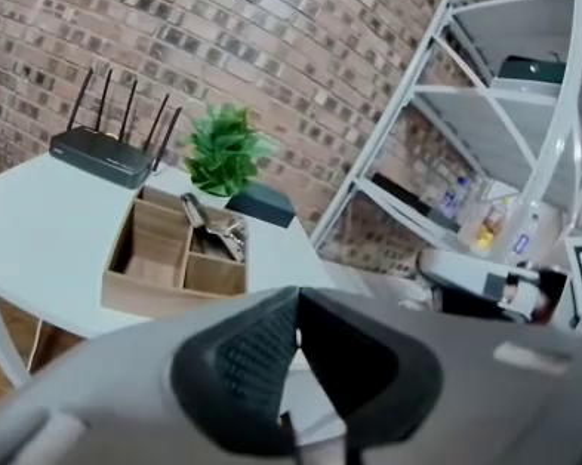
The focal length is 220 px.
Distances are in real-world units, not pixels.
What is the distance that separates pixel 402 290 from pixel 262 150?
1.12 metres

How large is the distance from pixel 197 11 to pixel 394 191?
0.87 meters

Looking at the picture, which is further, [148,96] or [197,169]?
[148,96]

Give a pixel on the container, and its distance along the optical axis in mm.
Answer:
[156,290], 254 mm

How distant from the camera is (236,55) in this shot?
53.2 centimetres

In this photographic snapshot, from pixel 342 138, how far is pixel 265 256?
1.742 feet

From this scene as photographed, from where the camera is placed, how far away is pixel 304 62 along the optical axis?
0.59m

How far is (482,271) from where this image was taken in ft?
0.50

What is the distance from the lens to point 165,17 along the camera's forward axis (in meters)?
0.41

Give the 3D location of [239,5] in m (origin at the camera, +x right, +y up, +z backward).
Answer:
(-0.159, 0.672, -0.442)

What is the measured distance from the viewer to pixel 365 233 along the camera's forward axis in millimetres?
1059

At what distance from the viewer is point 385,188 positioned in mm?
754

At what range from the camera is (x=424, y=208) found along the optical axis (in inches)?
23.12

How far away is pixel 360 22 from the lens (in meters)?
0.54

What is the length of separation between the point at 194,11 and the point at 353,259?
48.03 inches

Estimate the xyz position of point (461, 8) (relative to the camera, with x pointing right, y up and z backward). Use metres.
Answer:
(0.698, 0.825, -0.464)

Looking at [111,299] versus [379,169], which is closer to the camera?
[111,299]

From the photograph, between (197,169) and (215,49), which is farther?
(215,49)
